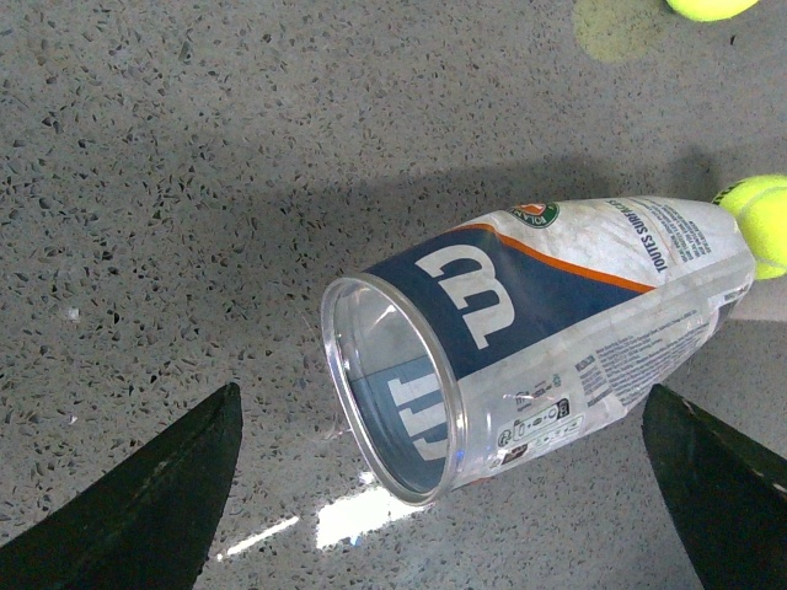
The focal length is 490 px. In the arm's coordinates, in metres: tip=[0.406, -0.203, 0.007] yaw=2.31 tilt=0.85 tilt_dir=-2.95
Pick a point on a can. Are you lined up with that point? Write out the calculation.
Can: pixel (512, 334)
Spot straight below the gripper: (281, 394)
Gap right in the image ~ 0.039 m
Gap up in the image ~ 0.019 m
Image right, in the arm's axes = (cos(yaw), sin(yaw)) = (cos(2.31), sin(2.31)) = (-0.674, 0.739)
Image up, in the arm's axes = (-sin(yaw), cos(yaw)) = (-0.739, -0.674)
Move = gap right * image right + gap up * image up = 0.039 * (-0.674, 0.739) + 0.019 * (-0.739, -0.674) = (-0.040, 0.016) m
Target = tip + move = (0.406, -0.203) + (-0.040, 0.016) = (0.366, -0.187) m
Distance to move = sqrt((-0.040)**2 + 0.016**2) = 0.043 m
Lined up (within 0.02 m)? 0.043 >= 0.02, so no
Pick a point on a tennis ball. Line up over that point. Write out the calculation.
Tennis ball: pixel (755, 199)
Spot straight below the gripper: (281, 394)
Gap right in the image ~ 0.270 m
Gap up in the image ~ 0.119 m
Image right, in the arm's axes = (cos(yaw), sin(yaw)) = (cos(2.31), sin(2.31)) = (-0.674, 0.739)
Image up, in the arm's axes = (-sin(yaw), cos(yaw)) = (-0.739, -0.674)
Move = gap right * image right + gap up * image up = 0.270 * (-0.674, 0.739) + 0.119 * (-0.739, -0.674) = (-0.270, 0.119) m
Target = tip + move = (0.406, -0.203) + (-0.270, 0.119) = (0.136, -0.084) m
Distance to move = sqrt((-0.270)**2 + 0.119**2) = 0.295 m
Lined up already (within 0.02 m)? 0.295 >= 0.02, so no
